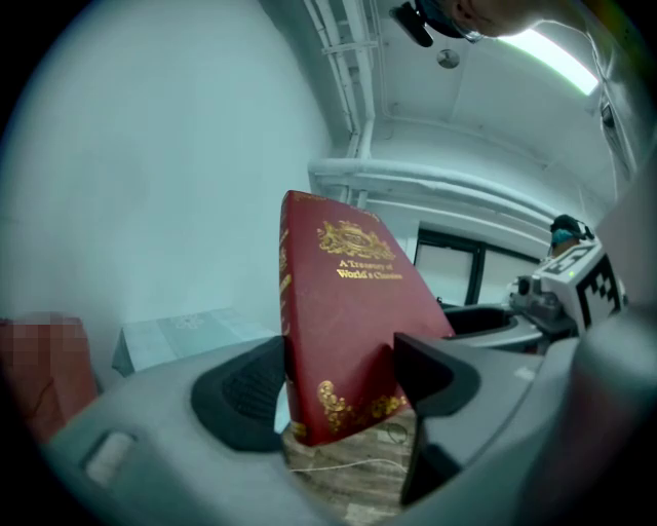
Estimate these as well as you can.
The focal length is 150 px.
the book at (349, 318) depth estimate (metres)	0.099
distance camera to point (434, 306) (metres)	0.131
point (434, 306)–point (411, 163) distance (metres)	1.424
